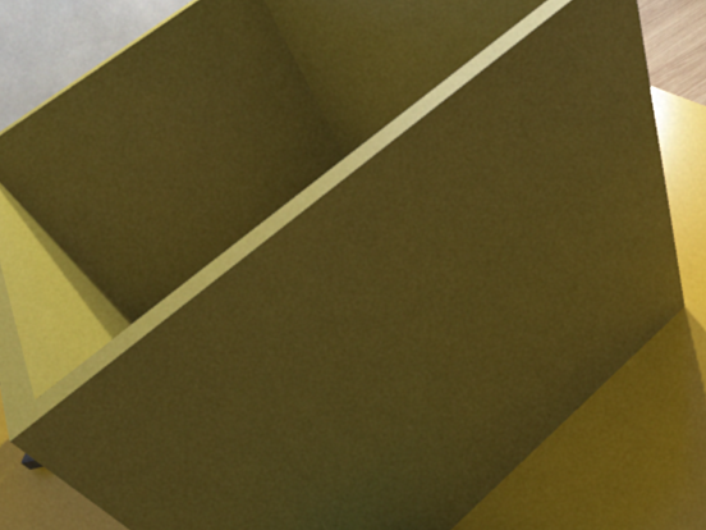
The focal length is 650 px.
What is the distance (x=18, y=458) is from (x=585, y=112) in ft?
1.809

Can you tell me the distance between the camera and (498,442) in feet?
1.160

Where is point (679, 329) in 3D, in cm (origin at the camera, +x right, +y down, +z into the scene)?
(19.6, 3.9, 39.3)

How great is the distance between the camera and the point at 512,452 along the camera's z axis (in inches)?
14.35

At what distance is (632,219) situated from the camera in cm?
34.2

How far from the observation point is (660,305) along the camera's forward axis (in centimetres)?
38.8

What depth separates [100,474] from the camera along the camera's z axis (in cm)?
23.3

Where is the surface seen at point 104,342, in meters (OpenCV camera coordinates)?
(-0.161, 0.050, 0.420)

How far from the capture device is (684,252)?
1.419 feet

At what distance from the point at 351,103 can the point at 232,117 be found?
11.6 centimetres

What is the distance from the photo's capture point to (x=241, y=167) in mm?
639

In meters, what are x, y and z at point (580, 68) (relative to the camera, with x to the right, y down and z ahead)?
(0.097, -0.084, 0.283)

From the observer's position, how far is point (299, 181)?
0.679m

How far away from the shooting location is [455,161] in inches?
10.47
